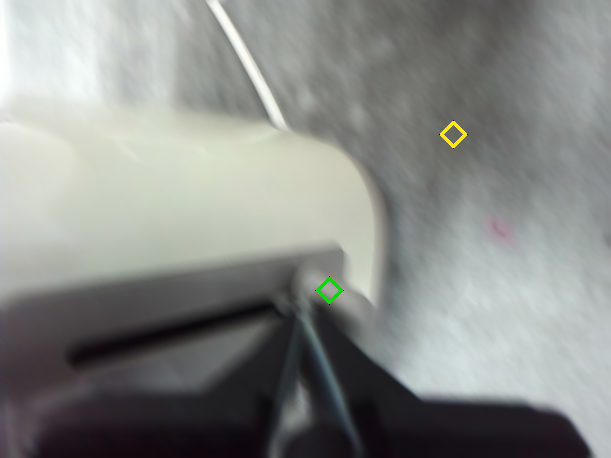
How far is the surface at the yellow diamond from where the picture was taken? 17.3 cm
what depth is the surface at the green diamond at 13.6 cm
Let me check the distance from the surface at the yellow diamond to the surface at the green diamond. 8.6 cm
